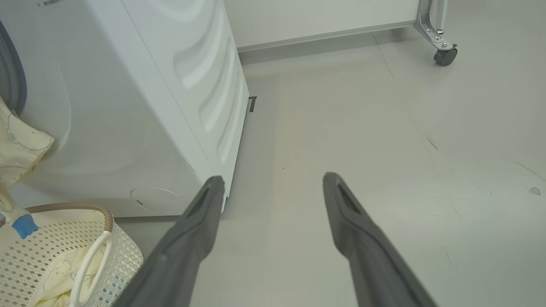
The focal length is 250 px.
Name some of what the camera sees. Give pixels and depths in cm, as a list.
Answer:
- castered metal leg [427,9]: 80.2 cm
- white panel [306,3]: 79.9 cm

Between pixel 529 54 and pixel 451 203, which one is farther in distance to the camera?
pixel 529 54

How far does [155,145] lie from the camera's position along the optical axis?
14.27 inches

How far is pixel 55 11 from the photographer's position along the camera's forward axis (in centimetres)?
22.4

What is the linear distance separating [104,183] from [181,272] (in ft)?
1.517

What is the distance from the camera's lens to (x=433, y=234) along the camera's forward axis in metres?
0.439

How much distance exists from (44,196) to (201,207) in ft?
1.960

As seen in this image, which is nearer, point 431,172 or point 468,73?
point 431,172

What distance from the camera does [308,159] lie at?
0.607 metres

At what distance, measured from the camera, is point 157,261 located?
7.1 centimetres

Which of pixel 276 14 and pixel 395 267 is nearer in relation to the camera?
pixel 395 267

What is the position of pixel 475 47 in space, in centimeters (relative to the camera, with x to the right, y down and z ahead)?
(66.0, -34.5, 79.6)

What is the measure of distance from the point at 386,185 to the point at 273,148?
0.277m

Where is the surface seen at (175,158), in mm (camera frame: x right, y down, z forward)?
(-146, 8, 382)

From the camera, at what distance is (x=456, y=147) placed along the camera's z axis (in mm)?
552

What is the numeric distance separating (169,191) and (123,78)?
235mm

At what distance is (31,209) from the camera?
1.512ft

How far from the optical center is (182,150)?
37.2 cm
